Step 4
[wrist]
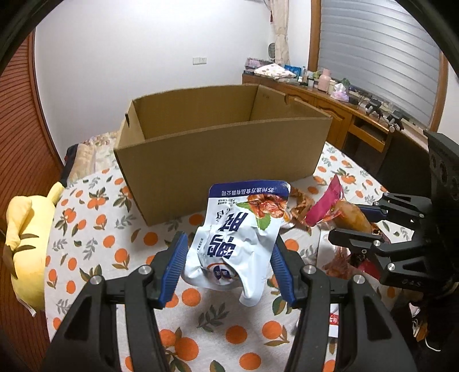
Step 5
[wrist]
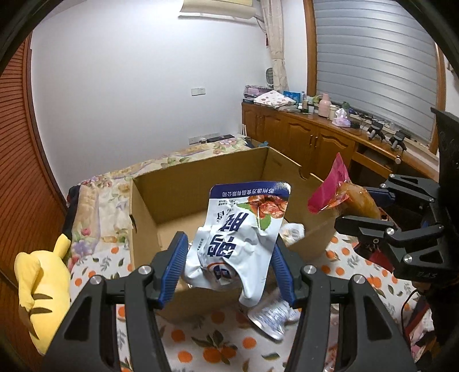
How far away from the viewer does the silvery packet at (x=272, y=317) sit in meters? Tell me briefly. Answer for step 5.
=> It's 0.188 metres away.
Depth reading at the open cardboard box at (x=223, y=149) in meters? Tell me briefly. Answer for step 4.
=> The open cardboard box at (x=223, y=149) sits about 0.186 metres away.
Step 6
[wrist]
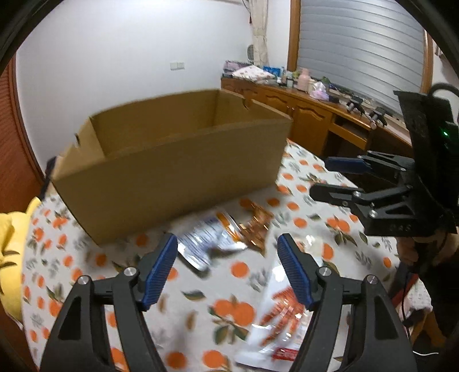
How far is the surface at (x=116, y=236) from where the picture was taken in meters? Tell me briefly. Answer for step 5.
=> Roughly 0.634 metres.
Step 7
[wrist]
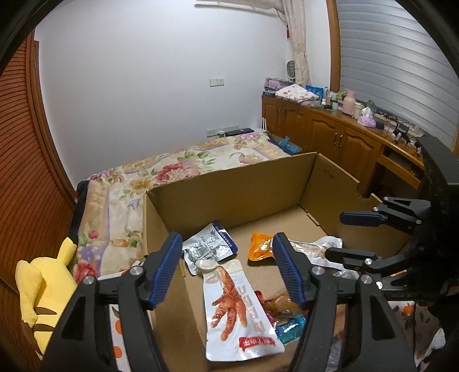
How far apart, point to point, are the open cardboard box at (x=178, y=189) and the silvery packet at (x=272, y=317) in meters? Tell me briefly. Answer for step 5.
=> approx 0.285 metres
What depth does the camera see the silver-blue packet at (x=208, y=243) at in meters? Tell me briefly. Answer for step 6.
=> I'd say 0.193 metres.
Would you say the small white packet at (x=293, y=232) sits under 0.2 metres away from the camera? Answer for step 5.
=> no
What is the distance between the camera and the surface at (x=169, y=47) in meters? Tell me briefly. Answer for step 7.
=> Depth: 1.228 metres.
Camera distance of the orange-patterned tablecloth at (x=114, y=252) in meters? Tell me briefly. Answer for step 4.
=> About 0.185 metres.
